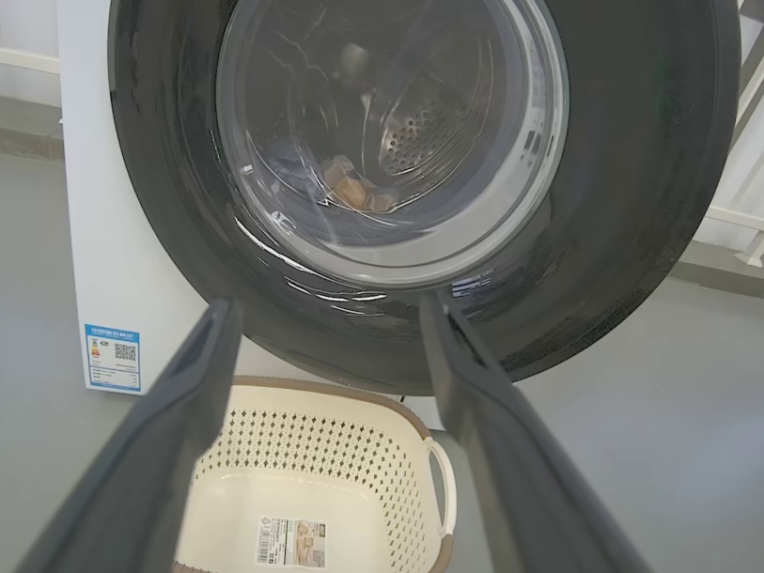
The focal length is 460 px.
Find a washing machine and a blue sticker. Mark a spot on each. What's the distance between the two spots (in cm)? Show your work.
Washing machine: at (402, 90), depth ≈ 44.1 cm
Blue sticker: at (114, 344), depth ≈ 53.6 cm
Gap in the image plane ≈ 42.9 cm
Depth gap = 53.6 − 44.1 = 9.5 cm
Distance = √(gap in the image plane² + depth gap²) = √(42.9² + 9.5²) = 43.9 cm
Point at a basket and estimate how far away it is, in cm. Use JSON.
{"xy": [310, 497], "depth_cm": 52.9}
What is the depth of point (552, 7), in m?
0.35
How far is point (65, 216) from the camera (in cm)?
88.6
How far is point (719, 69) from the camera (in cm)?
26.0
